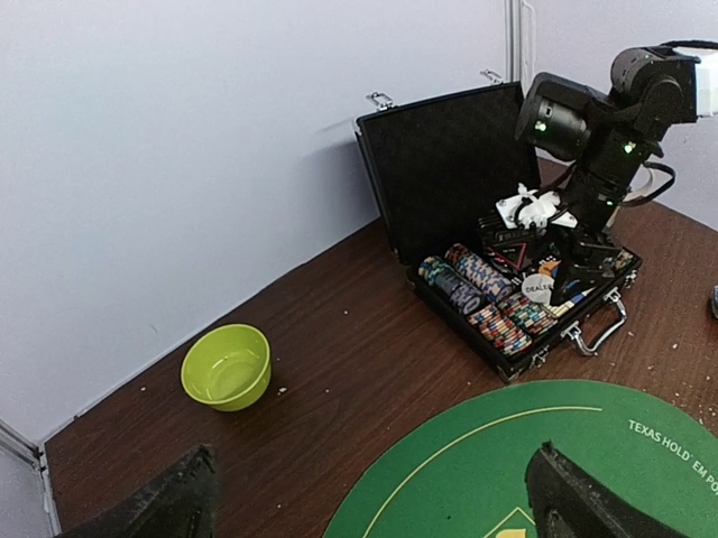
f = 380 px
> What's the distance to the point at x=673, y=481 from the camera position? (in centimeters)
26.0 cm
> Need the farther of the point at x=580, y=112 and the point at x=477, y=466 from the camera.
The point at x=477, y=466
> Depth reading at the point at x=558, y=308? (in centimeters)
42.6 cm
